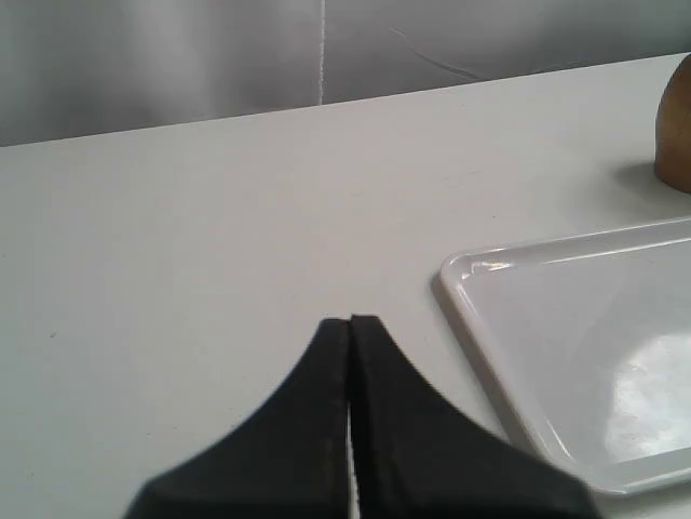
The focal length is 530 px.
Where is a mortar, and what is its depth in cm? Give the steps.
Position in the image: (678, 128)
Opposite edges: (672, 76), (672, 187)
Size in pixels = 187 - 76 = 111 px
Real size ≈ 9.0 cm
Depth = focal length · real size / size in pixels = 530 · 9.0 / 111 = 43.0 cm
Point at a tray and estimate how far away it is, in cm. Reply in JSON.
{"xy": [458, 283], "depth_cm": 36.3}
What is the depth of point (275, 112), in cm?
62.4
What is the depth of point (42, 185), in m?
0.570
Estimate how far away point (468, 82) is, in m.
0.681
